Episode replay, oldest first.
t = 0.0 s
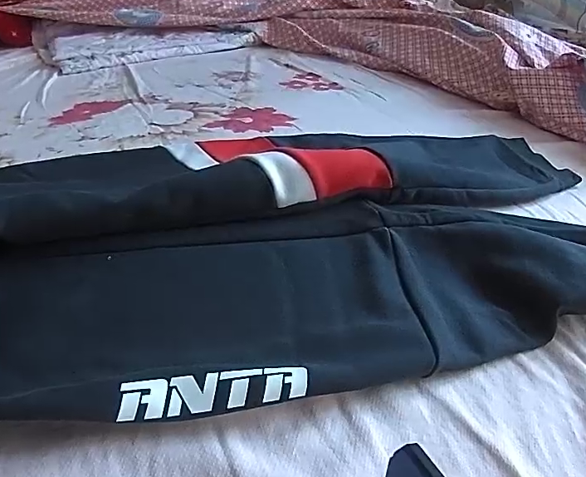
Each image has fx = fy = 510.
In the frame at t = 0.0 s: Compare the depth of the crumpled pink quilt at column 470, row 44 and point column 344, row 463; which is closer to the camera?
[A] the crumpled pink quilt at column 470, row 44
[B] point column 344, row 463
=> B
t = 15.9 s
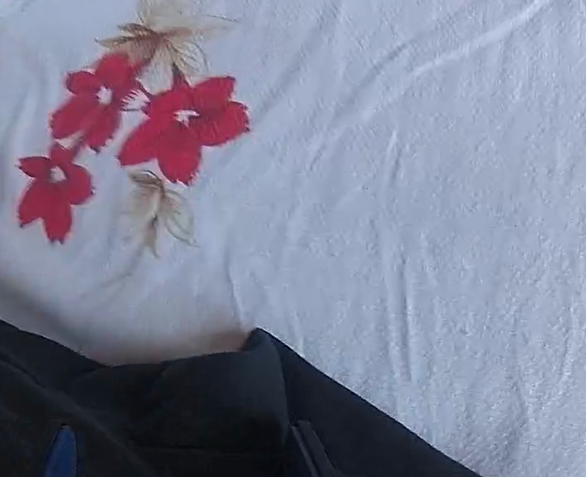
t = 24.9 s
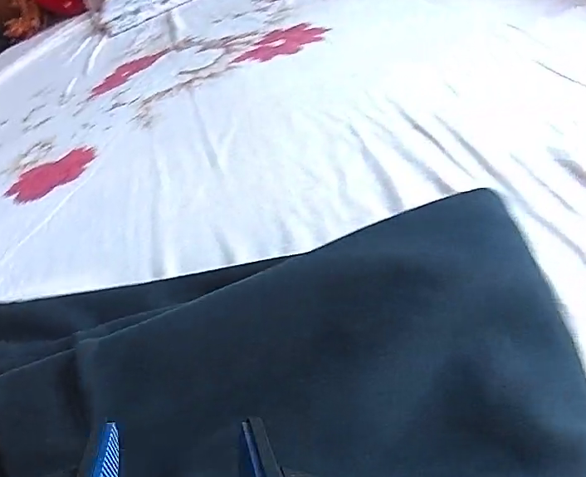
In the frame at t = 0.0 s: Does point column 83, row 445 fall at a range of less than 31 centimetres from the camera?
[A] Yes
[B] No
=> A
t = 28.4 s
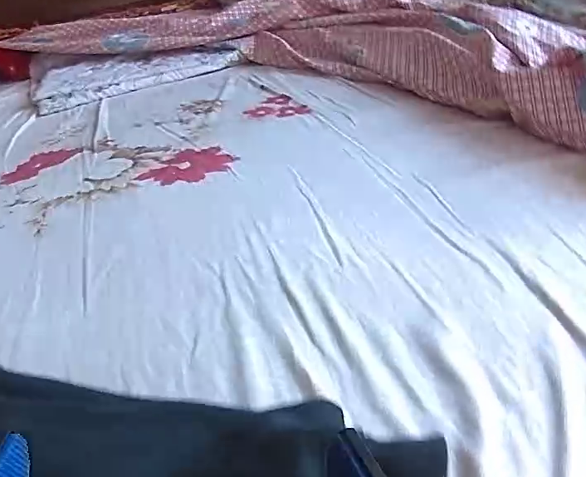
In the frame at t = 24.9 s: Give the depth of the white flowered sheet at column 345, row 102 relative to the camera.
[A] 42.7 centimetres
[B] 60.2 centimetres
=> A
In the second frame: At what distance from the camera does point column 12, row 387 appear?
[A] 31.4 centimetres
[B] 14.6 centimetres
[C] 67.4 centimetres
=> B
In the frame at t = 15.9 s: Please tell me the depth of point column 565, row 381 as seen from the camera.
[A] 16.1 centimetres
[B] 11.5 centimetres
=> B
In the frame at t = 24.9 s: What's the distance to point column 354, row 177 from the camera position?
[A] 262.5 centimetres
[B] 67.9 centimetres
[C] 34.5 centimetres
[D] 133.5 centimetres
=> C
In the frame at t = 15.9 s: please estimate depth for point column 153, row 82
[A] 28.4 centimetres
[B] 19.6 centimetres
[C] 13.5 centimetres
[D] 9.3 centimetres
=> B
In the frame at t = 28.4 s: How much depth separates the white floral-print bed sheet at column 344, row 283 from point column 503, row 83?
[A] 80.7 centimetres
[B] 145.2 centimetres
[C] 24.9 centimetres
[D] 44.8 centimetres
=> C
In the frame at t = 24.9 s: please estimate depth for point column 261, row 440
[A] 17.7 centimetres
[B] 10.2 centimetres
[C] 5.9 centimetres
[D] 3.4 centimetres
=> B
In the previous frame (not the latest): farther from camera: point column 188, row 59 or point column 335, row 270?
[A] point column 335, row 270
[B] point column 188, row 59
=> B
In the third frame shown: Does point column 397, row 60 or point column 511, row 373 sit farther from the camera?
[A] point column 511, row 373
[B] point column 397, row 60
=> B
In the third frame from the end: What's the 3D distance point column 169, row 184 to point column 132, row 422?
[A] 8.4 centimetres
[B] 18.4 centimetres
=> A
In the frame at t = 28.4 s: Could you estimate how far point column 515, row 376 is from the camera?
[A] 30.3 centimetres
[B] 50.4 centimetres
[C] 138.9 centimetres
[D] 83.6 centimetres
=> A
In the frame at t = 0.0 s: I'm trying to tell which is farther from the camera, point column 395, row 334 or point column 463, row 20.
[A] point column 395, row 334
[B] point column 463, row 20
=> B
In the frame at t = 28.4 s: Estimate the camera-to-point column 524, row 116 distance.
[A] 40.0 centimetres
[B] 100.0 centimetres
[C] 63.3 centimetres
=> C
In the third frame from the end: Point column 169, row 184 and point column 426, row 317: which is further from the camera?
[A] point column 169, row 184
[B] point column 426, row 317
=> A
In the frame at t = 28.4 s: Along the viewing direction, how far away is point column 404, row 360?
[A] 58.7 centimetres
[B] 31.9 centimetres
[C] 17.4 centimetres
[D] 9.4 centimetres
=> B
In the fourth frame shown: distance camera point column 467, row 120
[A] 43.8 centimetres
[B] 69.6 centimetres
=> B
